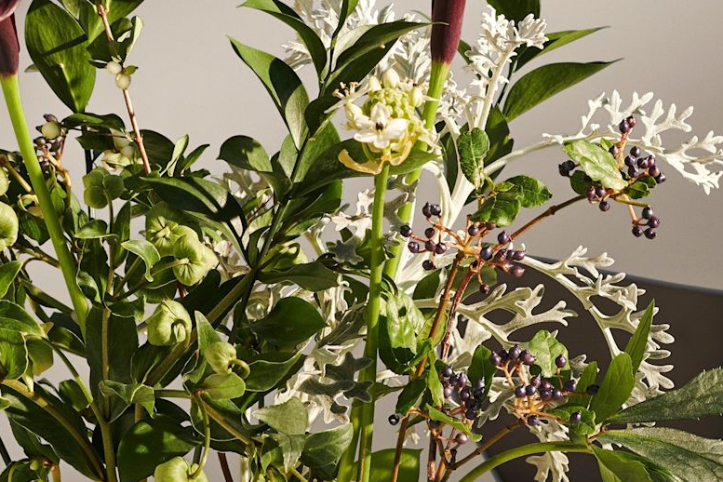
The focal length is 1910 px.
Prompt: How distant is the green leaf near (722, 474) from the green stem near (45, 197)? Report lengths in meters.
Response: 0.404 meters

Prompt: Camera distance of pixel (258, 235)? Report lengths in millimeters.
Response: 1093 millimeters

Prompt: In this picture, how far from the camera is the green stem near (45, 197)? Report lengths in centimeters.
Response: 106.2 centimeters

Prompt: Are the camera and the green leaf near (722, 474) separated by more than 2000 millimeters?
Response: no

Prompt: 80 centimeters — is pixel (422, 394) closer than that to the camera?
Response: no

